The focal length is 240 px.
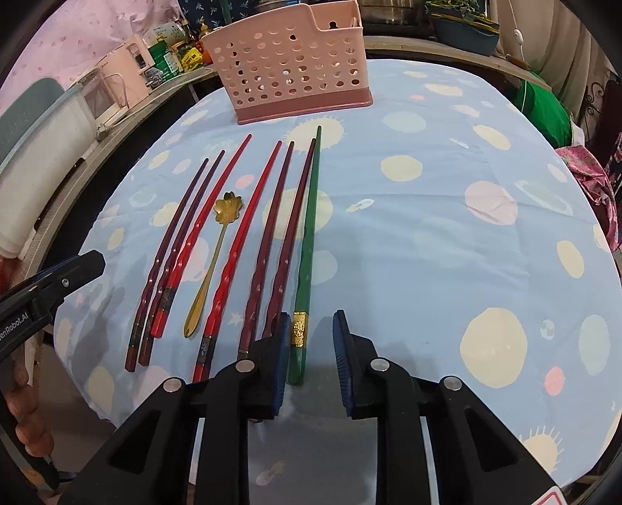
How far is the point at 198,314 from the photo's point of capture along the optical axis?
0.473ft

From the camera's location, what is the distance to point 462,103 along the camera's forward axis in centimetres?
22.7

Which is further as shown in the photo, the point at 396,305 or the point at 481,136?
the point at 481,136

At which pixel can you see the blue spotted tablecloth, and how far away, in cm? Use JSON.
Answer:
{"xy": [427, 241], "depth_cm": 13.9}

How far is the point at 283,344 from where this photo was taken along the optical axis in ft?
0.307

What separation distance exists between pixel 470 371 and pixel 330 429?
7.8cm

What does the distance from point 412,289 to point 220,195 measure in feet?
0.589

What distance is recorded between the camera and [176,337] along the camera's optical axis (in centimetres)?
14.1

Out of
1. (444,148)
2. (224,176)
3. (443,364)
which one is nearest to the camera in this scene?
(443,364)

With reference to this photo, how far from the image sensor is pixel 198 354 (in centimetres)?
12.8

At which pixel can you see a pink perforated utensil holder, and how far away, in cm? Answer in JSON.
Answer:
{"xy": [287, 65], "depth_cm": 20.5}

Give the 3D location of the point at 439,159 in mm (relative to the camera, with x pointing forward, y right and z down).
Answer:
(174, 109, -87)

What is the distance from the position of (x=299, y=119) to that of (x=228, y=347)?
0.252 metres

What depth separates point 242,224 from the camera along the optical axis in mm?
174

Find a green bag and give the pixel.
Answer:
(544, 108)

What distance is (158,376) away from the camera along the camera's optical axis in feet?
0.421

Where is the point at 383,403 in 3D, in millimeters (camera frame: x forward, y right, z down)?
(62, 22, 43)

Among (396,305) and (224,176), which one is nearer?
(396,305)

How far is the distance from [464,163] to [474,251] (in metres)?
0.092

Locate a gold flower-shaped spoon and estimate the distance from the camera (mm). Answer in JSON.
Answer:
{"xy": [221, 232], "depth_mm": 181}

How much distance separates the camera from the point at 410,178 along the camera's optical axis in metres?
0.169
